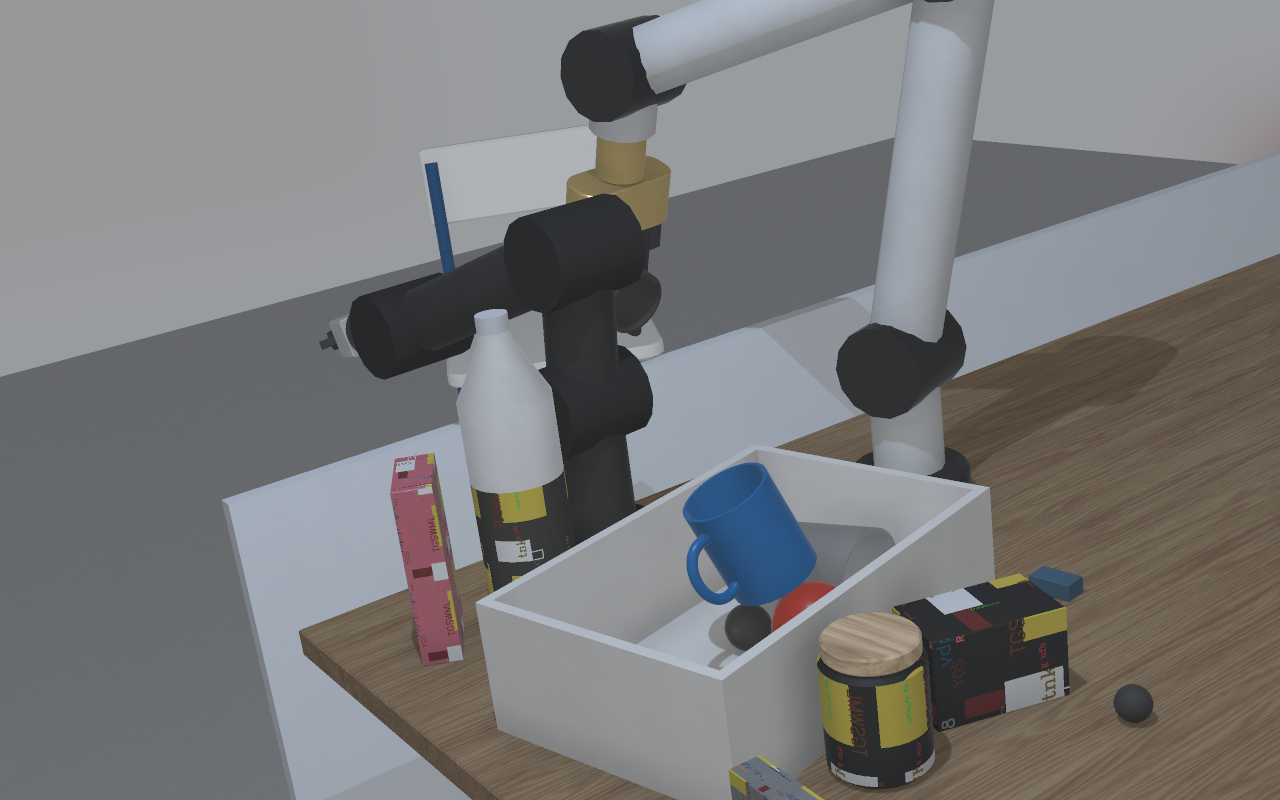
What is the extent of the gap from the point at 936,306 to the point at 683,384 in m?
0.419

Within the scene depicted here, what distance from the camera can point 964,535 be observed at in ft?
4.384

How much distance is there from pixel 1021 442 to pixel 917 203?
0.391 m

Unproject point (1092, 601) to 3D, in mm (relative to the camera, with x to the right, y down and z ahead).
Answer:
(407, 181, 1390)

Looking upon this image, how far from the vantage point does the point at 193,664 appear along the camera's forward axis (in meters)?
3.038

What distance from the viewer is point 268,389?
186.54 inches

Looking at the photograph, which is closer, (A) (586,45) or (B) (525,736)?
(B) (525,736)

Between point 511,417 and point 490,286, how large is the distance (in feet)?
0.694

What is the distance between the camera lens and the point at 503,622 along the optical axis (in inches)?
49.33

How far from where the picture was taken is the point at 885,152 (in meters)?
7.036

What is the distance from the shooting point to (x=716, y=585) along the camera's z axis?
1494mm

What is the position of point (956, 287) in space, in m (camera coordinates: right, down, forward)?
(0.433, -0.154, 2.117)

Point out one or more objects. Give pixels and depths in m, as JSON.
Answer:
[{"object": "jar", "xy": [875, 700], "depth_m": 1.126}, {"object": "ball", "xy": [747, 626], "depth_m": 1.353}]

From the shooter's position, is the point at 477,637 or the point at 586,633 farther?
the point at 477,637

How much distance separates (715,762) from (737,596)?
0.225 m

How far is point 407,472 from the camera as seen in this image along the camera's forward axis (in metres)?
1.419

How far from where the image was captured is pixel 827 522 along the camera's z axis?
1.486 metres
